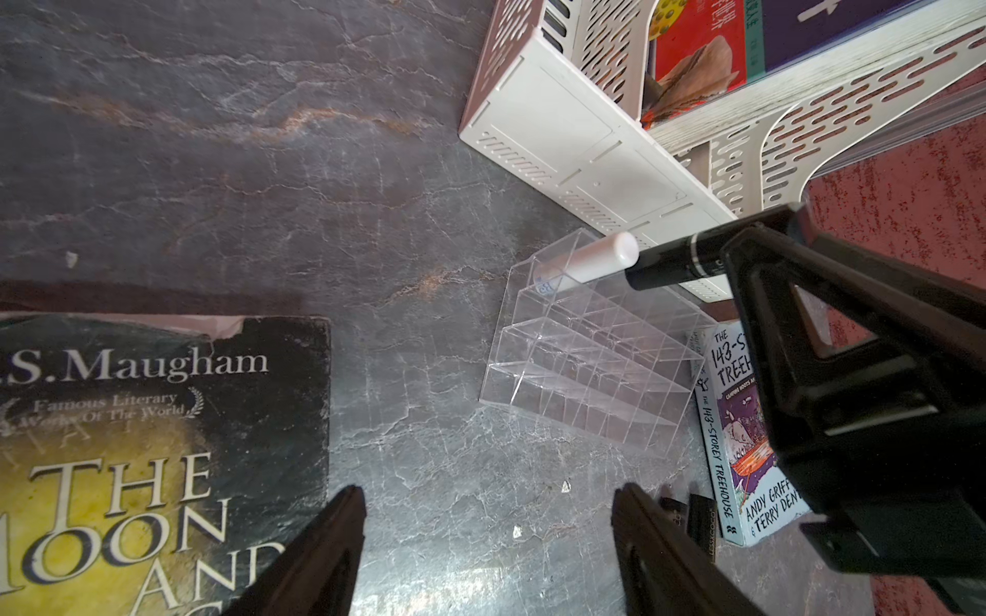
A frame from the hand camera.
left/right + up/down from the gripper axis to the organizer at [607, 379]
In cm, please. Right: 9.9 cm, down: 9.3 cm.
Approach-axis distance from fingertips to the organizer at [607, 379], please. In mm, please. ~169 mm.
